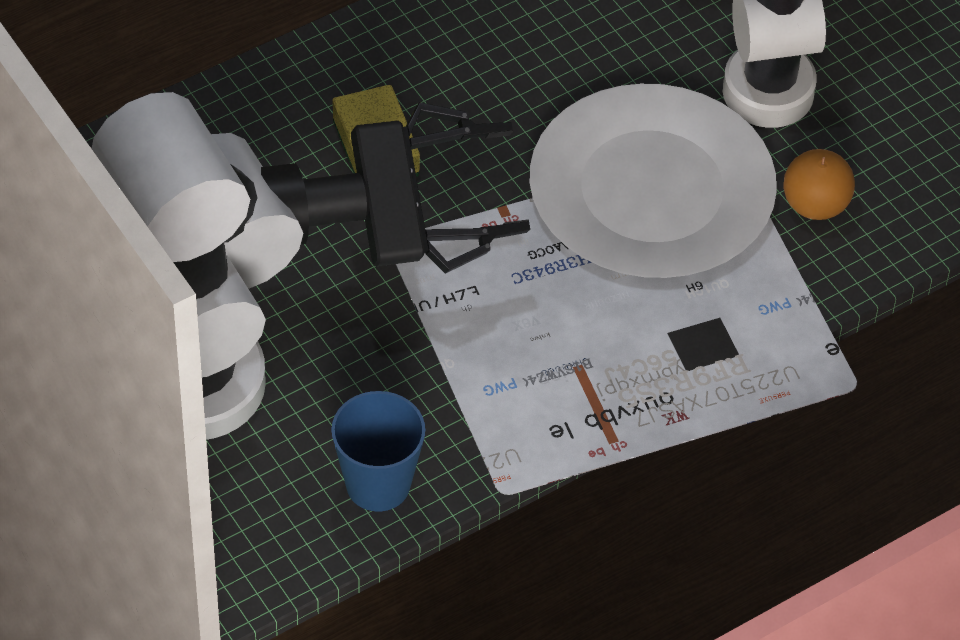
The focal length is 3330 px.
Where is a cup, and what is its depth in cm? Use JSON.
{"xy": [378, 447], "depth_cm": 319.8}
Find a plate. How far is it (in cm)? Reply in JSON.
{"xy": [653, 180], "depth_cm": 341.5}
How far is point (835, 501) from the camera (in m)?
4.112
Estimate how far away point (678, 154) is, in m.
3.436
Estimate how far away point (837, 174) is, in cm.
335.3
